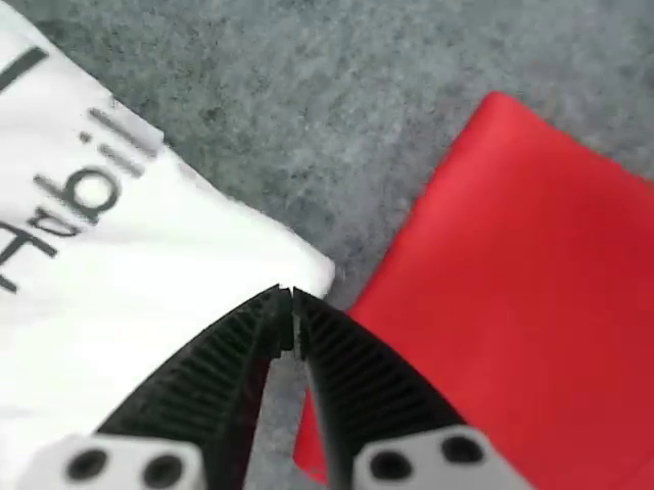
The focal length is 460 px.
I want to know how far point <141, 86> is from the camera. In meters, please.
0.139

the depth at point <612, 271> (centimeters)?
15.6

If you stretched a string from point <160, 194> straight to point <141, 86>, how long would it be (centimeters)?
3.3

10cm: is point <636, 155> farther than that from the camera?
Yes.

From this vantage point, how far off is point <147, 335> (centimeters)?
14.6

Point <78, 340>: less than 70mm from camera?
No.

